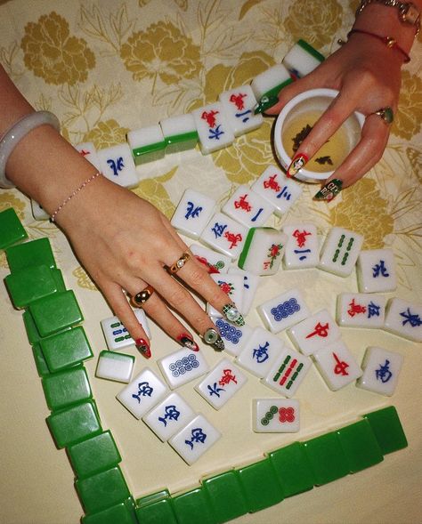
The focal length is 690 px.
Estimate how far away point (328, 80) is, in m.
0.583
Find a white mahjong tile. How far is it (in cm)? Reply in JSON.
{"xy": [247, 207], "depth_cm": 59.3}
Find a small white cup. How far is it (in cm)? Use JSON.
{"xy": [312, 105], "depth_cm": 58.3}
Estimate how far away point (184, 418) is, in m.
0.566
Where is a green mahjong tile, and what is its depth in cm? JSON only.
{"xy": [102, 490], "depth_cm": 54.7}
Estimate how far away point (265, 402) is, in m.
0.574
